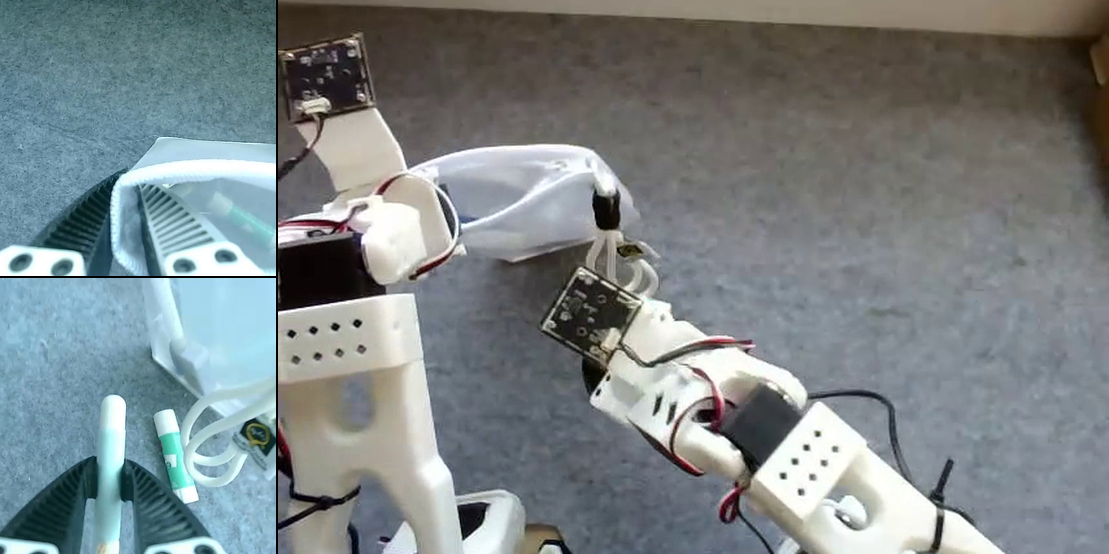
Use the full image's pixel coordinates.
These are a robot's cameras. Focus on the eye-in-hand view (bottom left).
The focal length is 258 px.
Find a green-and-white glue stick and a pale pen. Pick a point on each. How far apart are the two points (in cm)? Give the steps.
Green-and-white glue stick: pixel (175, 456), depth ≈ 22.5 cm
Pale pen: pixel (110, 433), depth ≈ 11.3 cm
Offset across the image ≈ 5.8 cm
Depth offset = 22.5 − 11.3 = 11.2 cm
Distance = √(offset across the image² + depth offset²) = √(5.8² + 11.2²) = 12.6 cm
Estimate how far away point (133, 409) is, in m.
0.251
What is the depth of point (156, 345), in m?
0.273
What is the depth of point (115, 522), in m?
0.117
